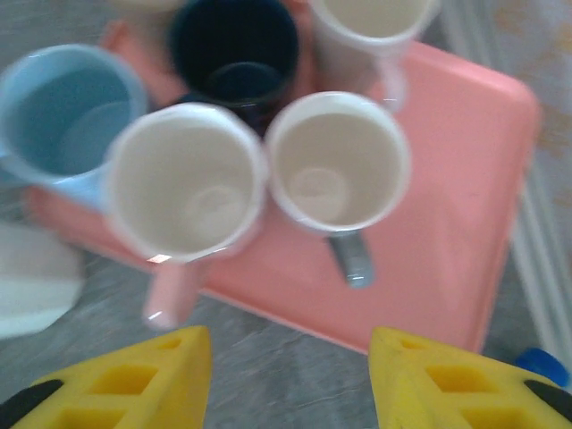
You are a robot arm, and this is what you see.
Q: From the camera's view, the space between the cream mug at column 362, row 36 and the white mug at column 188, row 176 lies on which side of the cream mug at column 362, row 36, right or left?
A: left
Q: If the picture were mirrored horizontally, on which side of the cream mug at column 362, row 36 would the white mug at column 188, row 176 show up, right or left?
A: right
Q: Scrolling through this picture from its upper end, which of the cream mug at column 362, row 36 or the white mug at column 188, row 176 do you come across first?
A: the cream mug
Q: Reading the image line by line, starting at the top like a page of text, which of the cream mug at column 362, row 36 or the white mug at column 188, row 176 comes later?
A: the white mug
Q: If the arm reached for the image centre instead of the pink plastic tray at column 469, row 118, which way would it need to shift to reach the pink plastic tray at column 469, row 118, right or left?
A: right
